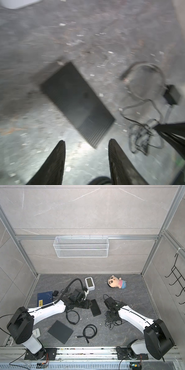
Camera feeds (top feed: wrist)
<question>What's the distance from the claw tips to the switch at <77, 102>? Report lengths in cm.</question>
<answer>Close to 9.0 centimetres.</answer>
